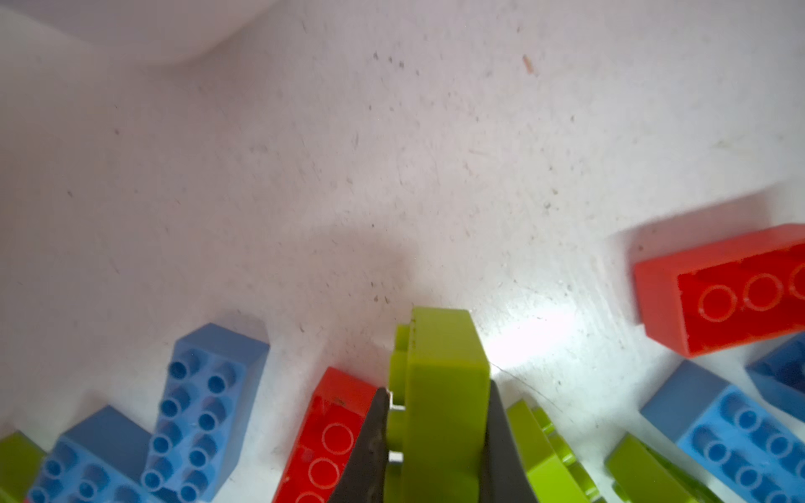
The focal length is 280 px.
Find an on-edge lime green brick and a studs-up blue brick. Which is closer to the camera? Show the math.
On-edge lime green brick: pixel (440, 364), depth ≈ 6.4 cm
Studs-up blue brick: pixel (711, 420), depth ≈ 11.2 cm
Compare the depths: 6.4 < 11.2
Closer to the camera: on-edge lime green brick
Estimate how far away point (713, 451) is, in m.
0.111
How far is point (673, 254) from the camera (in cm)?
11.7
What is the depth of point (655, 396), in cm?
13.0
